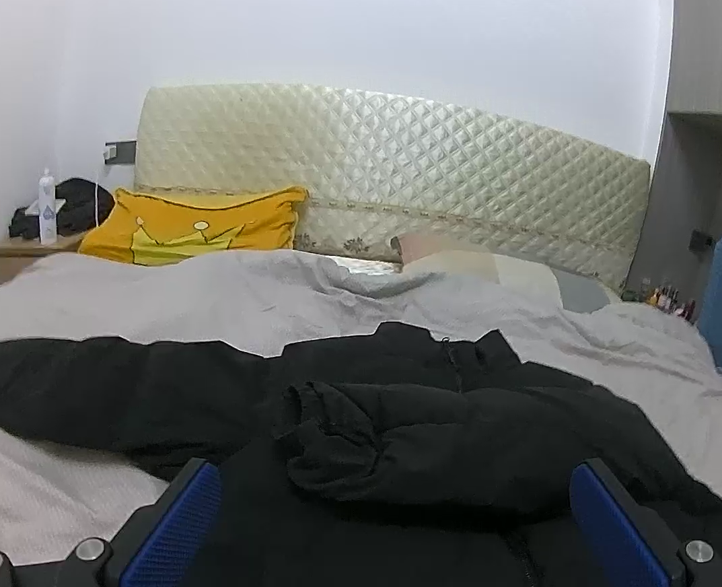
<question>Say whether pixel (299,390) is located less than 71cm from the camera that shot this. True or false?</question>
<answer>true</answer>
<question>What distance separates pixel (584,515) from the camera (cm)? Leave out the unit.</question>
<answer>8.9</answer>
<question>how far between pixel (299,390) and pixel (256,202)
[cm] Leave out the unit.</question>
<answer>87.4</answer>
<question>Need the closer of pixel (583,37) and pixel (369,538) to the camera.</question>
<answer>pixel (369,538)</answer>
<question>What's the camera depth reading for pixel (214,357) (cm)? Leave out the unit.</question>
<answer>44.3</answer>
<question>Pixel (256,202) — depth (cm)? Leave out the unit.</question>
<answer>114.7</answer>
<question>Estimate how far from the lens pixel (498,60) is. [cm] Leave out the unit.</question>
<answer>117.0</answer>
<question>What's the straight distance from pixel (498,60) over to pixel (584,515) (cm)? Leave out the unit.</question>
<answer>142.6</answer>
